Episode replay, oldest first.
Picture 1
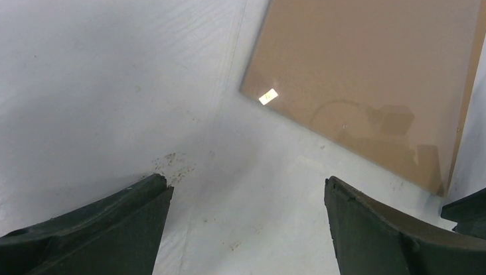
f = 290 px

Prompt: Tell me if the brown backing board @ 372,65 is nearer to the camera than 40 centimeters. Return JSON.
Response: {"answer": true}

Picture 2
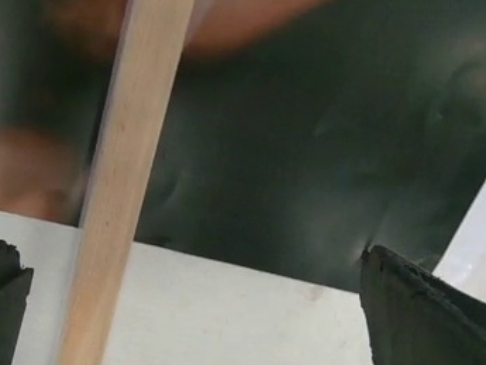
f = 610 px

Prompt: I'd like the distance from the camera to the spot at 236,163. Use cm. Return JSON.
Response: {"answer_cm": 23.2}

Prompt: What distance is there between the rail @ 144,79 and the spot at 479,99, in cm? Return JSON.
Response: {"answer_cm": 13.3}

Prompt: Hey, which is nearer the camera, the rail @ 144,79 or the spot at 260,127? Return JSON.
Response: {"answer": "rail @ 144,79"}

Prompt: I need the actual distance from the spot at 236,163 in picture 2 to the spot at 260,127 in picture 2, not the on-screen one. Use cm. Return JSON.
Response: {"answer_cm": 1.7}

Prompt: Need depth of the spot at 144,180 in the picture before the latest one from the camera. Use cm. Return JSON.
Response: {"answer_cm": 13.4}

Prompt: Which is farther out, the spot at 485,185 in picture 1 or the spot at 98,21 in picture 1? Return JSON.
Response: {"answer": "spot at 485,185 in picture 1"}

